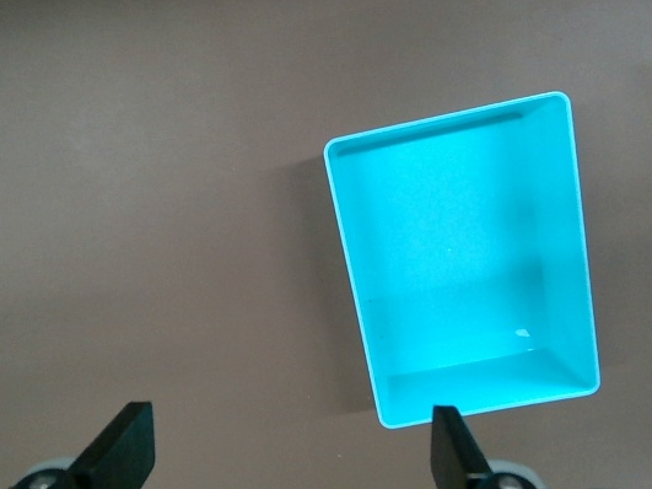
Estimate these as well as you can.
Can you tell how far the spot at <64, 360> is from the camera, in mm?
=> around 631 mm
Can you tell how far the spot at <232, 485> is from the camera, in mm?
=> around 651 mm
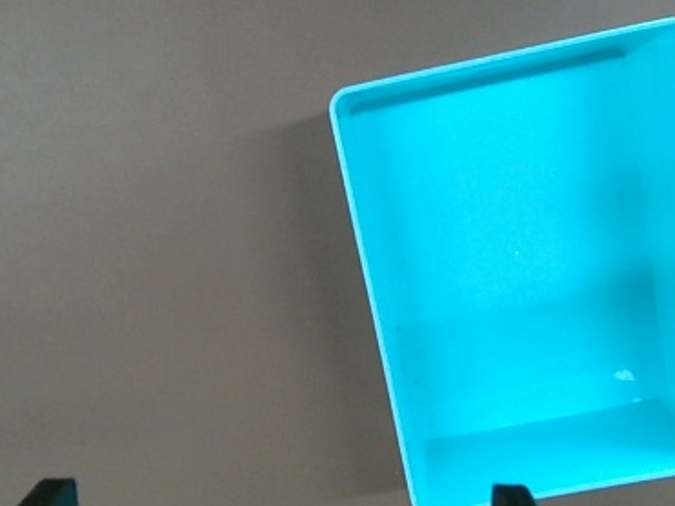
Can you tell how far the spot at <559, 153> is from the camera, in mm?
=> around 560 mm
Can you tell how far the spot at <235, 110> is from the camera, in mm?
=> around 567 mm
